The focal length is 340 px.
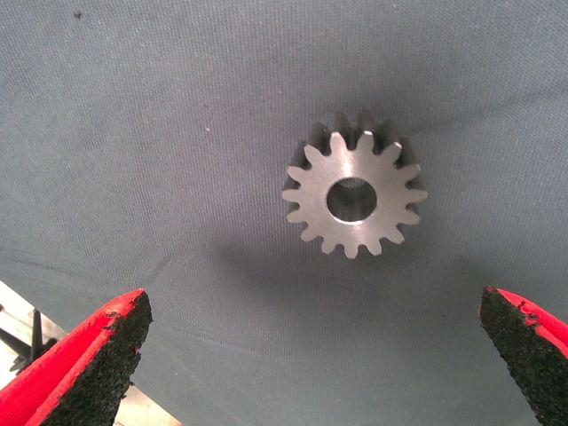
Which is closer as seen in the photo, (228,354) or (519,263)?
(519,263)

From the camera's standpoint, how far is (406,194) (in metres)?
0.100

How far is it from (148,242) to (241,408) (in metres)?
0.124

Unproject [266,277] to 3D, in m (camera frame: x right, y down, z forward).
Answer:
(-0.009, 0.026, 0.153)

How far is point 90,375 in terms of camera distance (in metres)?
0.066

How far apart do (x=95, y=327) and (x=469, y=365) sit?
15.8 centimetres

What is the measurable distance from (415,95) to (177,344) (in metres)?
0.168

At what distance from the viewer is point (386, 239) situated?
0.135m

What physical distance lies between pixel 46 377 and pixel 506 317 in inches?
4.02

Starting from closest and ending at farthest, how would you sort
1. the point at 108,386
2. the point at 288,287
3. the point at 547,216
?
the point at 108,386, the point at 547,216, the point at 288,287

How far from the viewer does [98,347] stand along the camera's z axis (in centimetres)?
7.0

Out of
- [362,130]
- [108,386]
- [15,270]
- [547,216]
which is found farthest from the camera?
[15,270]

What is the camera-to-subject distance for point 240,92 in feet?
0.380

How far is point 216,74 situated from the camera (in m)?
0.114

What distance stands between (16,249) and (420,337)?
20.2cm

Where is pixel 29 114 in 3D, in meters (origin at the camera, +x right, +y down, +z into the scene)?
(-0.100, -0.041, 0.132)

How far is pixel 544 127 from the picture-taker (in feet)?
0.346

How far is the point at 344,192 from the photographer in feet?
0.377

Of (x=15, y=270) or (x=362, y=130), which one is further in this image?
(x=15, y=270)

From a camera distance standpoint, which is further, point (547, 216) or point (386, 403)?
point (386, 403)

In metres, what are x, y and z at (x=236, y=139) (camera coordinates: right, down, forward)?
(-0.018, -0.029, 0.125)

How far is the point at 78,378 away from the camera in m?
0.063

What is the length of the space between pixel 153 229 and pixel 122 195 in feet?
0.064
